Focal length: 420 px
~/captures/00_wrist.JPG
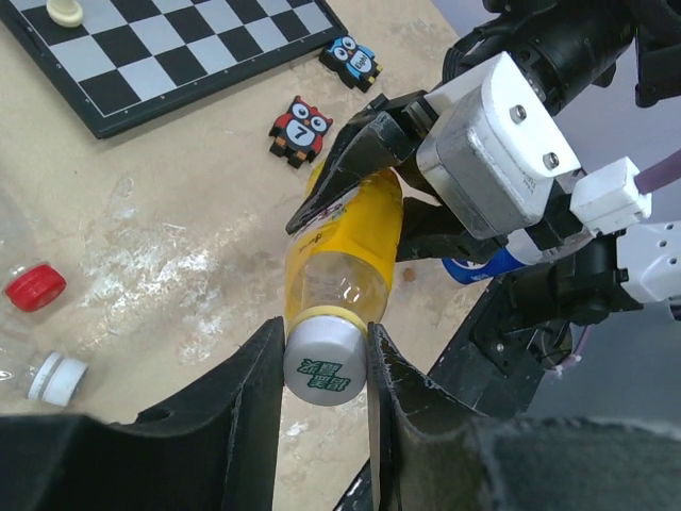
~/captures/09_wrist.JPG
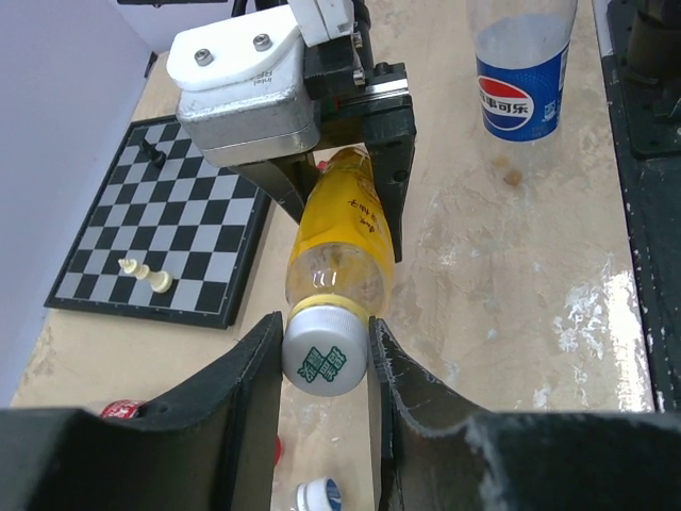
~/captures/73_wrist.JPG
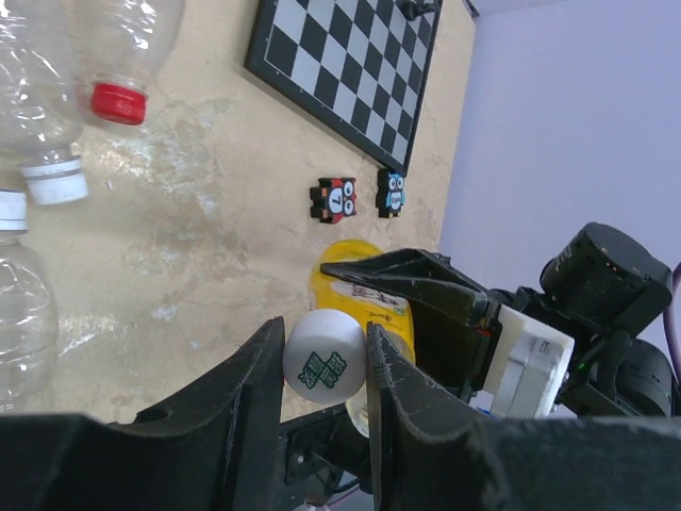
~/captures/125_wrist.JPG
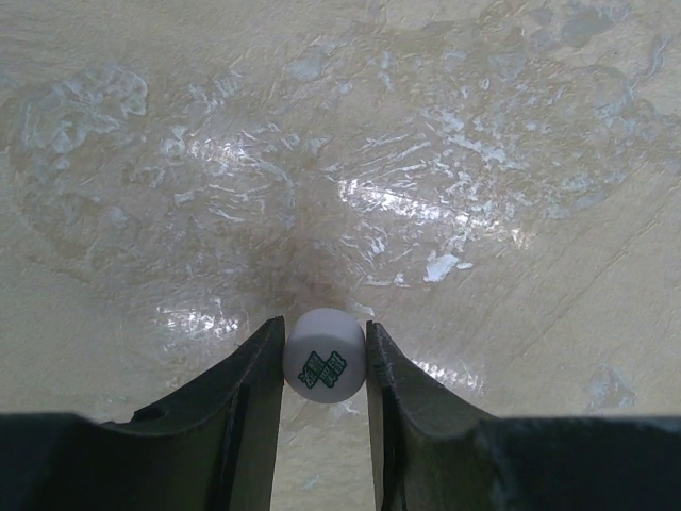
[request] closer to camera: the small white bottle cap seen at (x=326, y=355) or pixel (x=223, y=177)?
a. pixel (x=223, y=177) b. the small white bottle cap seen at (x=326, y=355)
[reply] b
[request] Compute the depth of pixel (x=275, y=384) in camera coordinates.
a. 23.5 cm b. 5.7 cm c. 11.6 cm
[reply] c
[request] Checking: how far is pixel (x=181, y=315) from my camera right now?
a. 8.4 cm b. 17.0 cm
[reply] b
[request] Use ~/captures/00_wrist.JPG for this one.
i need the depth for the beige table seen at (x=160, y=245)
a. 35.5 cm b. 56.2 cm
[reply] a
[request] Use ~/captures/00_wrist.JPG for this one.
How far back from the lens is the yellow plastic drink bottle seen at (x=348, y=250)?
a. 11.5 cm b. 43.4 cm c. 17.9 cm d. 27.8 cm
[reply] c
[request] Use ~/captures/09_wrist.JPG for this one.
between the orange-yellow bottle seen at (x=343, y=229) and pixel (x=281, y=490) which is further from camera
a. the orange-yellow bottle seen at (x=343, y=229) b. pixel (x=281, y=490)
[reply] b
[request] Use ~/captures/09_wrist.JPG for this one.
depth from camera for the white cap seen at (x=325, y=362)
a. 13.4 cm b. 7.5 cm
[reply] a
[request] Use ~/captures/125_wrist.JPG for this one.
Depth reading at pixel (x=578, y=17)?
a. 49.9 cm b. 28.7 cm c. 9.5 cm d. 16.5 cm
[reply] d
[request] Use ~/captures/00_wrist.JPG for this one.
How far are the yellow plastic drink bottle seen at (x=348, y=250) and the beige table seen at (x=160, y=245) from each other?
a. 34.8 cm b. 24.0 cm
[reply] b
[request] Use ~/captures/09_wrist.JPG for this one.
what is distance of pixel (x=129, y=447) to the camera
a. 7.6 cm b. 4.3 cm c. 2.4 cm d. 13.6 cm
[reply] b
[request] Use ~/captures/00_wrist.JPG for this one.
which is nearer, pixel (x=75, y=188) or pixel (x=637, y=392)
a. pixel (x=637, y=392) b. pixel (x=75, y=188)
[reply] b
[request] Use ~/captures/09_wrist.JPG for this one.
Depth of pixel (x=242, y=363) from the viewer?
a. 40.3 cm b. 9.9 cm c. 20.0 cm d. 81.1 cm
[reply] b
